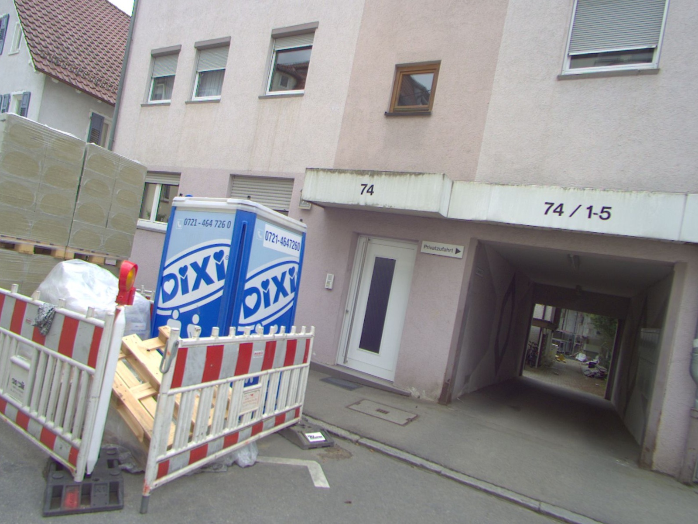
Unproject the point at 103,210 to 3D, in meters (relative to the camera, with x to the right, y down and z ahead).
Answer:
(-3.03, -0.62, 5.17)

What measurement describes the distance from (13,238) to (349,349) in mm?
4716

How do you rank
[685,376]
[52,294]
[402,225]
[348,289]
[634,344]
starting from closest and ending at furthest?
[52,294] → [685,376] → [402,225] → [348,289] → [634,344]

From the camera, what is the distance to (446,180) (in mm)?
5790

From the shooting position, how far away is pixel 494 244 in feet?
20.8

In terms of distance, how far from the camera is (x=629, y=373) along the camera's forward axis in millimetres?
9677

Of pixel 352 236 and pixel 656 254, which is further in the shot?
pixel 352 236

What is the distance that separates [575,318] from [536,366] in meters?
20.4

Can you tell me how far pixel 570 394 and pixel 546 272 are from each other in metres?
4.02

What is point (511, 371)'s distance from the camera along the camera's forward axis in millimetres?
12051

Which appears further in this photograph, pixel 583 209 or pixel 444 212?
pixel 444 212

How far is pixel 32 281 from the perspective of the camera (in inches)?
179

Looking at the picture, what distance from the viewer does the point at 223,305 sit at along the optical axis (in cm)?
413

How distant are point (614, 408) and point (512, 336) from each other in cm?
290

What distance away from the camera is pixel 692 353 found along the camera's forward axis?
495cm

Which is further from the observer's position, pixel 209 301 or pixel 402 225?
pixel 402 225

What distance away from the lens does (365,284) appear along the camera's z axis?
23.3 feet

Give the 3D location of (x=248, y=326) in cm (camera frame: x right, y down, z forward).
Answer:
(-100, 62, 425)

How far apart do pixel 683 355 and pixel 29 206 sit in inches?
290

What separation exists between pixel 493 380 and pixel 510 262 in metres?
2.59

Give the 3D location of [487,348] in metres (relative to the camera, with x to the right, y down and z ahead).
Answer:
(2.66, 1.62, 8.45)

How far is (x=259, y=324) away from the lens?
4428 mm

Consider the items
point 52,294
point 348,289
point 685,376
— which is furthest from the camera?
point 348,289
